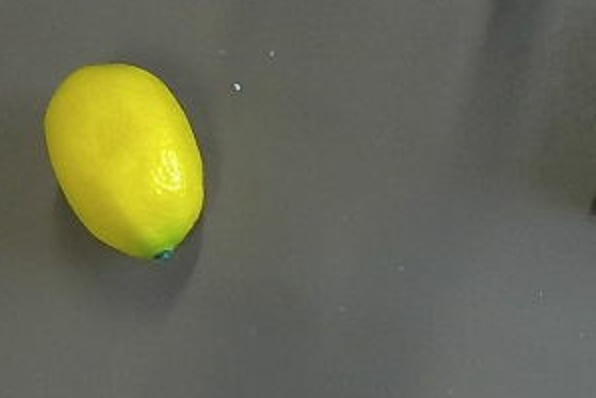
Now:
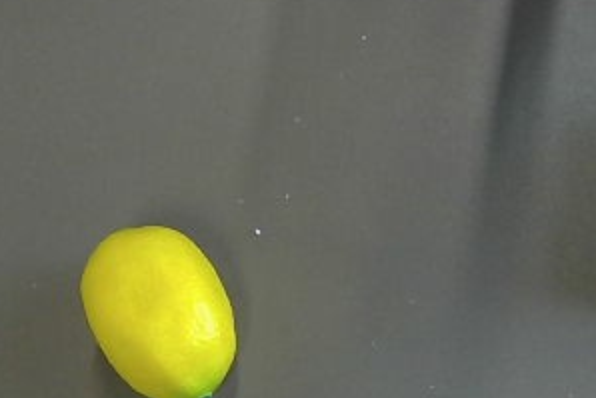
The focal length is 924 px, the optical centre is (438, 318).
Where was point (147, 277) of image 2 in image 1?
[114, 116]
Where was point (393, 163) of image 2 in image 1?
[386, 30]
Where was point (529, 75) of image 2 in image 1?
out of view
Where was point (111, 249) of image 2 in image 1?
[79, 83]
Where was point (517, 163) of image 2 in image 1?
[515, 46]
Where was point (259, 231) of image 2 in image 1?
[238, 86]
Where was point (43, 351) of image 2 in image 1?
[1, 186]
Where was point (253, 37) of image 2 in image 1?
out of view
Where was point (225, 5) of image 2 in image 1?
out of view
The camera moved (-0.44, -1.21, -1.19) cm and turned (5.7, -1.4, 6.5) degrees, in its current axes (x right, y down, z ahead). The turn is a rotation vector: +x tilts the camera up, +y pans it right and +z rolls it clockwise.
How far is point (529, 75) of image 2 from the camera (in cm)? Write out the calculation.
Match in image 1: out of view, so can't triangulate
Depth by eye ~ 48.5 cm
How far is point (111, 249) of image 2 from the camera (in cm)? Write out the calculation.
Match in image 1: (79, 83)
Lens distortion: small
Without the rotation = (79, 83) rotated by (-5.7, 1.4, -6.5) degrees = (92, 220)
Parallax in y = 220 - 249 = -29 px
Pixels from centre = 220 - 318 = -98 px
Depth = (focal length * move down - pixels from centre * move ahead) / parallax = (924 * (-1.21) - (-98) * (-1.19)) / (-29) = (-1118.04 - 116.62) / (-29) = -1234.66 / (-29) = 42.6 cm
